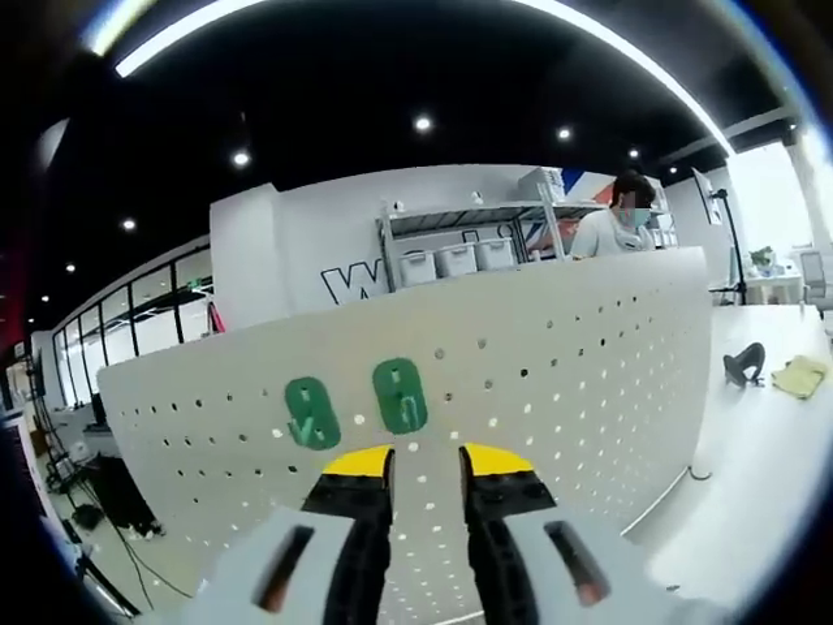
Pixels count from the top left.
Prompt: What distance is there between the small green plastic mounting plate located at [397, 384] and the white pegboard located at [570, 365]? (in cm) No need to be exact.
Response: My estimate is 12 cm.

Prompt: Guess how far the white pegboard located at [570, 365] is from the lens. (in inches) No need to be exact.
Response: Approximately 7 in.

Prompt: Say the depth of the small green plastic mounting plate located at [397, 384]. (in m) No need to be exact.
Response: Depth: 0.15 m.

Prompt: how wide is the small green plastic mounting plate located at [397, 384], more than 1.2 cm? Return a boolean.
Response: True

